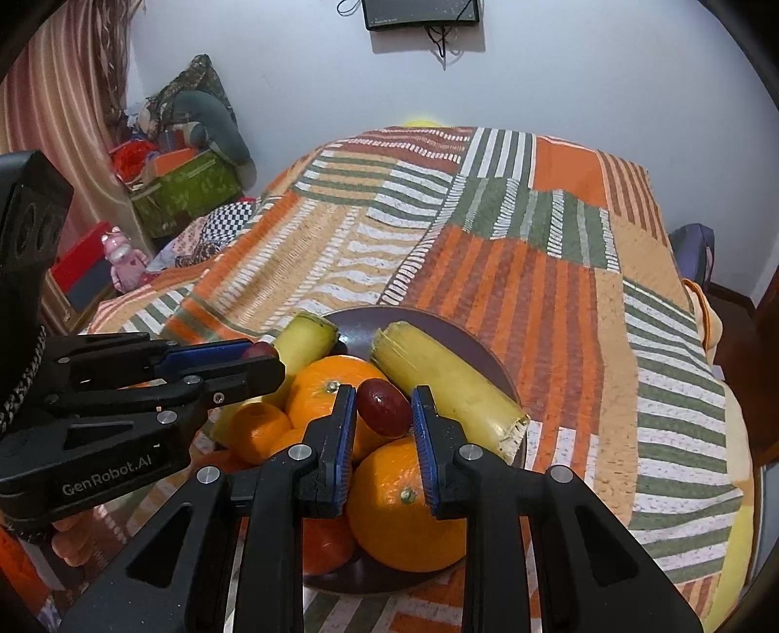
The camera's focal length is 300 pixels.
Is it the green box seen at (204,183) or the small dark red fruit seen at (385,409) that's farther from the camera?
The green box is farther.
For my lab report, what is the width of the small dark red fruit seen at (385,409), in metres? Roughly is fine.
0.02 metres, roughly.
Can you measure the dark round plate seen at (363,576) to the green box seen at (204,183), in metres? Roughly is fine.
Roughly 1.54 metres in a straight line.
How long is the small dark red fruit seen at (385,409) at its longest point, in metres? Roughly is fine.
About 0.03 metres.
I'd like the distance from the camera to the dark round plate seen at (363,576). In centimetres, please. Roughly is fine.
Depth: 11 centimetres.
